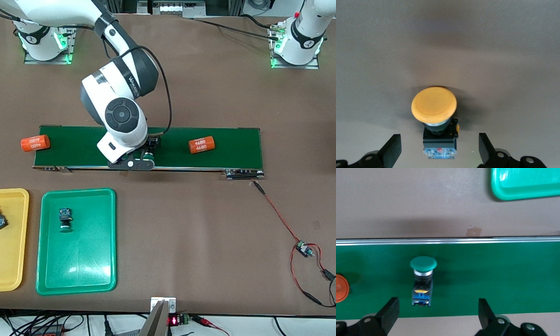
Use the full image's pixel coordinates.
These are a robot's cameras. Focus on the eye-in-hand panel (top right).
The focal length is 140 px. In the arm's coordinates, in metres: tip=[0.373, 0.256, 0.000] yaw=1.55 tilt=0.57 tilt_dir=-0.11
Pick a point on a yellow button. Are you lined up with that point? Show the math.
Yellow button: pixel (434, 116)
Going straight down, the gripper lands at: (440, 136)
Error right in the picture ≈ 0.001 m
Error up in the picture ≈ 0.063 m
Picture right, in the arm's axes = (cos(yaw), sin(yaw)) = (cos(1.55), sin(1.55)) = (0.021, 1.000)
Picture up, in the arm's axes = (-sin(yaw), cos(yaw)) = (-1.000, 0.021)
Move = error right * picture right + error up * picture up = 0.001 * (0.021, 1.000) + 0.063 * (-1.000, 0.021) = (-0.063, 0.002) m
New position = tip + move = (0.373, 0.256) + (-0.063, 0.002) = (0.310, 0.258) m
Distance to move = sqrt((-0.063)^2 + 0.002^2) = 0.063 m
Lined up (within 0.02 m)? 0.063 >= 0.02, so no
